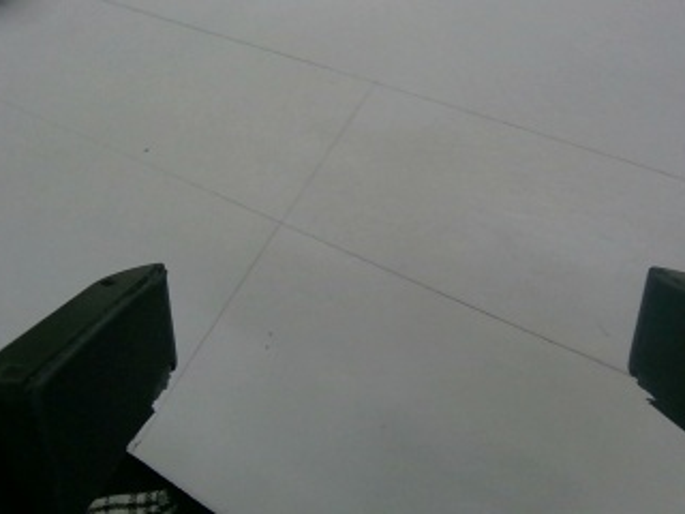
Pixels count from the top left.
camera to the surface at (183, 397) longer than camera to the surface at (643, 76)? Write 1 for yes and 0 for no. 0
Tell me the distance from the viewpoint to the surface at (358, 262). 201 millimetres
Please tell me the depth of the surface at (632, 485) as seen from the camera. 153 millimetres
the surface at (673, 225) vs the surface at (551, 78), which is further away the surface at (551, 78)
